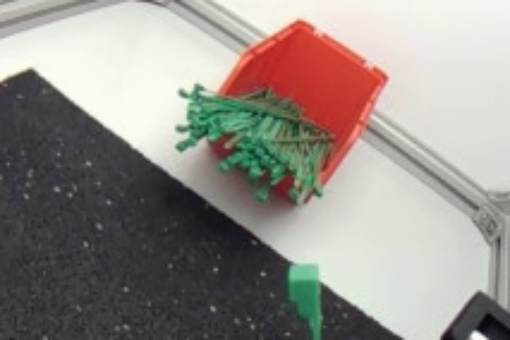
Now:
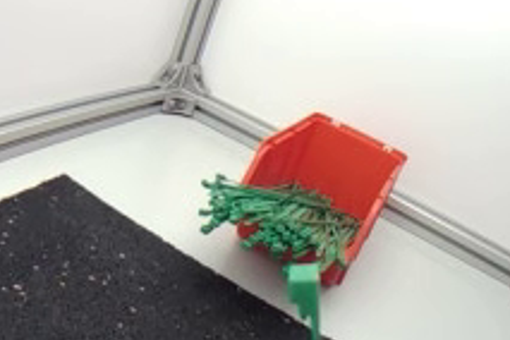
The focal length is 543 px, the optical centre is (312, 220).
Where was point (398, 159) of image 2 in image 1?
[379, 78]
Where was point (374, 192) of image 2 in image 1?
[353, 115]
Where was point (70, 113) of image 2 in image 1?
[40, 0]
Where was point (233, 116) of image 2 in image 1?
[209, 9]
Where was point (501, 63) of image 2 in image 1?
out of view
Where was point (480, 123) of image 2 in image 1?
[465, 51]
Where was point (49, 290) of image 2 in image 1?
[12, 204]
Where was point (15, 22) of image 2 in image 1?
out of view
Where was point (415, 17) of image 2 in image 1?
out of view
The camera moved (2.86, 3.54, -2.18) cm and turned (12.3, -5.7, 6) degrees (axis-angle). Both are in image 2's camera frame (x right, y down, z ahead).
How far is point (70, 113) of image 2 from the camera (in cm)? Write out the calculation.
Same point in image 1: (40, 0)
Lens distortion: too large to triangulate
Depth ≈ 66.6 cm
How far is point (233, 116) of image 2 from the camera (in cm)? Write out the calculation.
Same point in image 1: (209, 9)
Lens distortion: too large to triangulate
Depth ≈ 88.8 cm
